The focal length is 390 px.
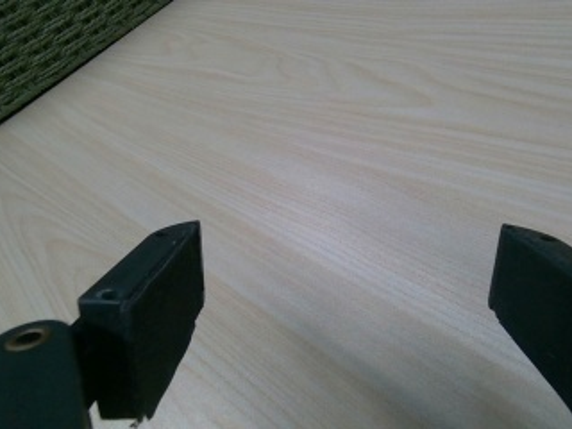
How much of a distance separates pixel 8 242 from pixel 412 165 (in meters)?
0.24

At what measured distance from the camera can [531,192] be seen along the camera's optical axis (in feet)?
0.48

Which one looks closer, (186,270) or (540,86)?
(186,270)

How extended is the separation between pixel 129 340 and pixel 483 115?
0.18 metres

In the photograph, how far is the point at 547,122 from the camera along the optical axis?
0.530 ft

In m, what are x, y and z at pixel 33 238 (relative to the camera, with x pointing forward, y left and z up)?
(0.236, 0.148, -0.014)

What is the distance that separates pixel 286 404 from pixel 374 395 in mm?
30

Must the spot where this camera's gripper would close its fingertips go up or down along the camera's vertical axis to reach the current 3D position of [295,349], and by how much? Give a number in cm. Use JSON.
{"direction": "down", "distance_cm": 4.2}

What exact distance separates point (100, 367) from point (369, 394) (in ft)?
0.29

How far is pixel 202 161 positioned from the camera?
0.745ft

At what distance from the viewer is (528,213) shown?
0.14 metres

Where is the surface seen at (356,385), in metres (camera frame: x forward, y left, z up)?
(0.126, -0.023, -0.056)

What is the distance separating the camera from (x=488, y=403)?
0.11 m

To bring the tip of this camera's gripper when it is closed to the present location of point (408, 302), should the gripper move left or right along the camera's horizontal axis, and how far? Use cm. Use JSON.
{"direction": "right", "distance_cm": 2.8}

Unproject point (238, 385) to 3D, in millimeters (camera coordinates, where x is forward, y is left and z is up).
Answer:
(140, 17, -61)

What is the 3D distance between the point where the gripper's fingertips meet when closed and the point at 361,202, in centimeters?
6.3

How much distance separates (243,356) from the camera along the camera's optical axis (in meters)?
0.15

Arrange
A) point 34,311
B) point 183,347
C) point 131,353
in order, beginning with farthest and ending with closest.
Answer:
1. point 34,311
2. point 183,347
3. point 131,353

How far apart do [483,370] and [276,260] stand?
0.288 ft

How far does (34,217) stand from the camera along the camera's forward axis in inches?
9.81

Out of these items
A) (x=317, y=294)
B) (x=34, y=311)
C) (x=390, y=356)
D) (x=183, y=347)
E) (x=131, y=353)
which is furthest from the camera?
(x=34, y=311)

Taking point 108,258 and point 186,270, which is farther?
point 108,258

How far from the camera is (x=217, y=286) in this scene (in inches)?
6.68

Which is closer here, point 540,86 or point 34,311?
point 540,86

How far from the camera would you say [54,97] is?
0.36 m

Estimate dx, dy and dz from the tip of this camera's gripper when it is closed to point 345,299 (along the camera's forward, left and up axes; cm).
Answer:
(3.4, -0.7, -2.6)
